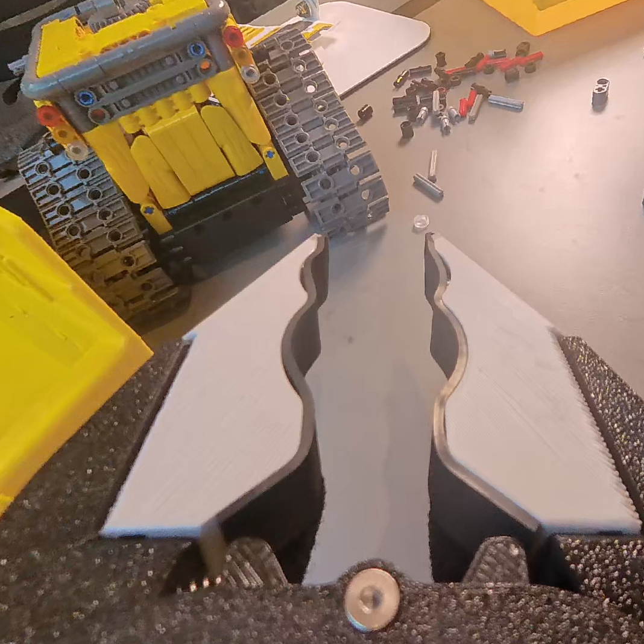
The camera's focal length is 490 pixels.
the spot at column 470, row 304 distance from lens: 0.102 metres
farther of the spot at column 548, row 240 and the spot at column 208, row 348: the spot at column 548, row 240
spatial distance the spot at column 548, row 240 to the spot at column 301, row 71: 0.149 metres
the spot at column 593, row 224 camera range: 0.211 metres
